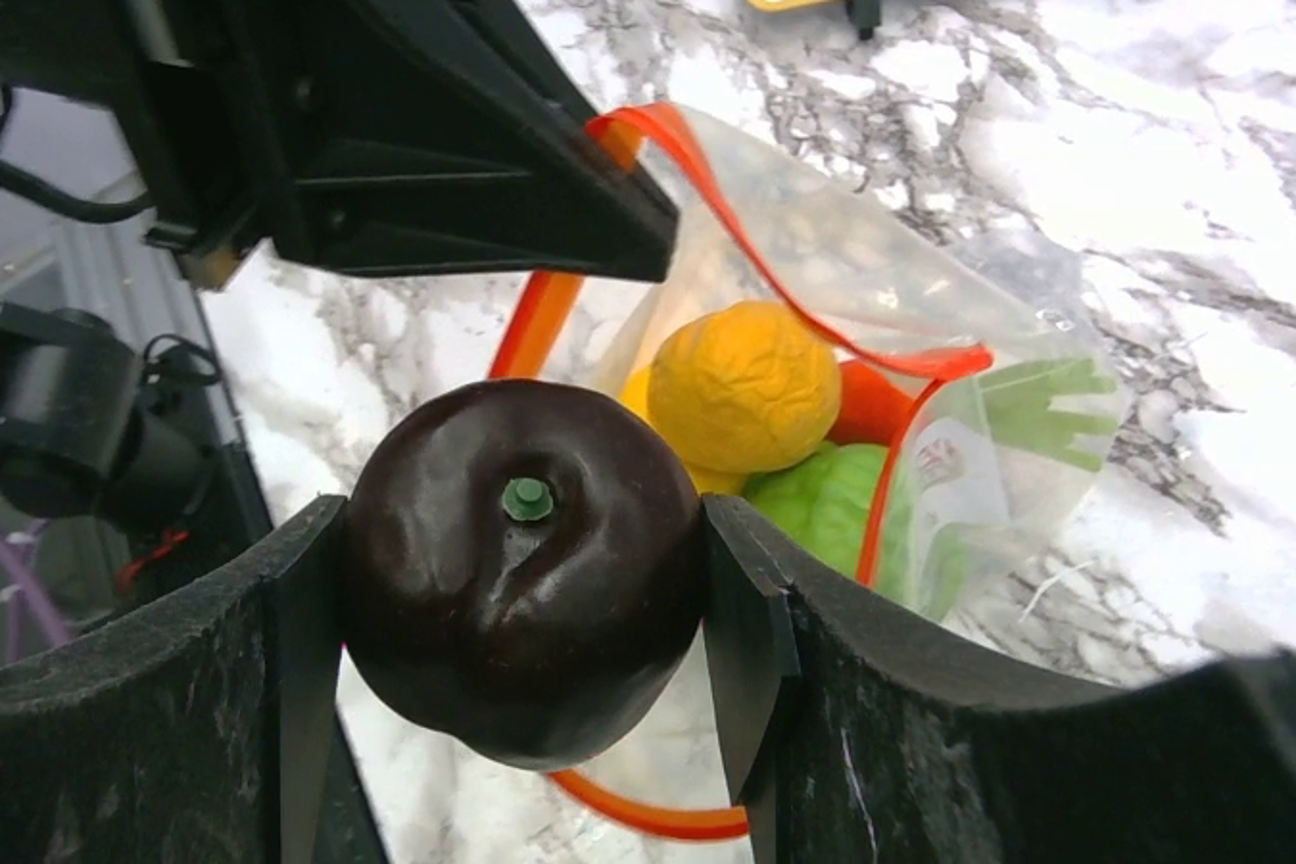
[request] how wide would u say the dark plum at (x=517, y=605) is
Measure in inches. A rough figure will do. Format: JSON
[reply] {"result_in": 2}
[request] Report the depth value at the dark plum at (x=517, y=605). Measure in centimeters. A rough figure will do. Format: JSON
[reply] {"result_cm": 12}
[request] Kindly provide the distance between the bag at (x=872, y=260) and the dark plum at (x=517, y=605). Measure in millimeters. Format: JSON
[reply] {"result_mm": 365}
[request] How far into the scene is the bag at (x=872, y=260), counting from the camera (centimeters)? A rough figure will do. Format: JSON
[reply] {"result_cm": 43}
